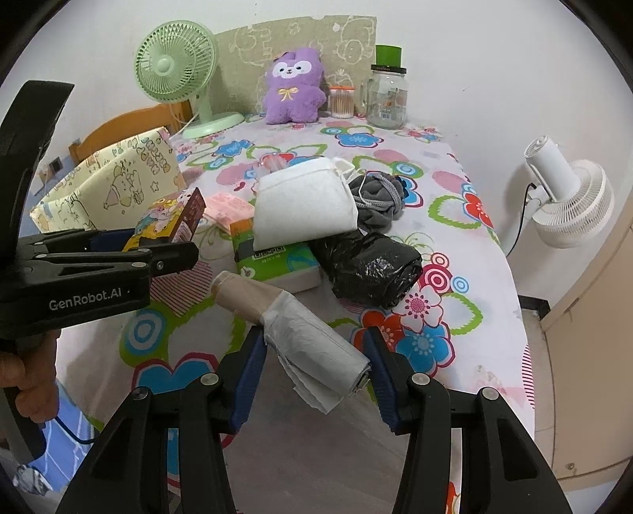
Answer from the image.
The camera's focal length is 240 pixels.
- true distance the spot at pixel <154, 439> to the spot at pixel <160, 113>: 89.9 centimeters.
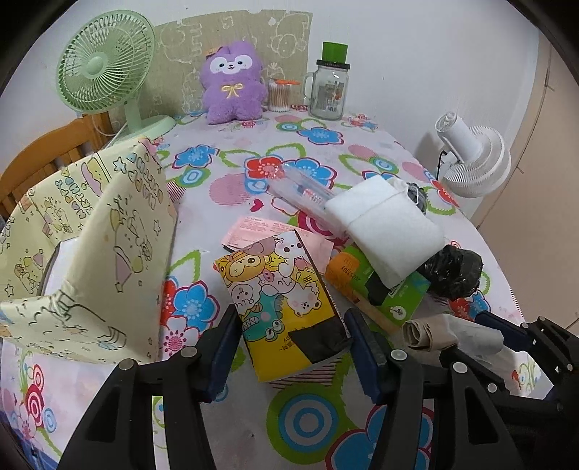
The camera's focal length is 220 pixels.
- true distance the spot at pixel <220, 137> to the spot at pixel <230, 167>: 12.2 centimeters.
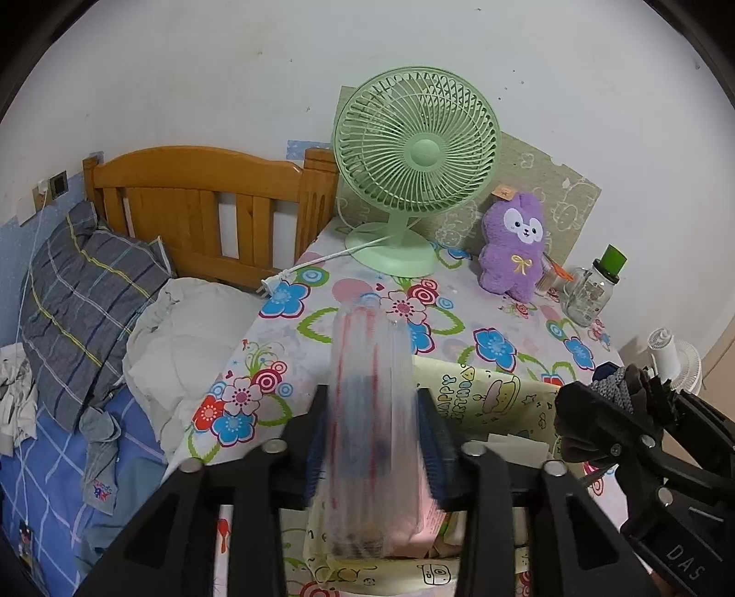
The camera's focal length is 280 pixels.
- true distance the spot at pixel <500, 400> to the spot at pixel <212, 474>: 22.1 centimeters.
